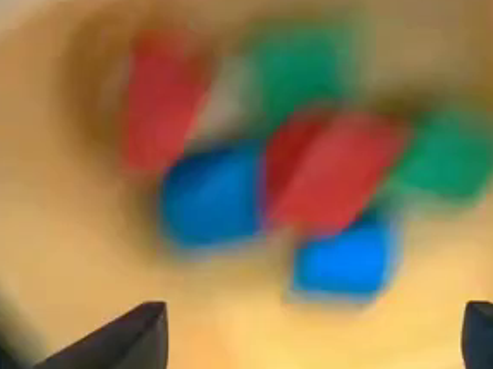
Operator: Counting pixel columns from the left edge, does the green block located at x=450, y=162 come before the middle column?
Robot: No.
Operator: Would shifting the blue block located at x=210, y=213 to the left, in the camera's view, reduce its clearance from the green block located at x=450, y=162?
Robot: No.
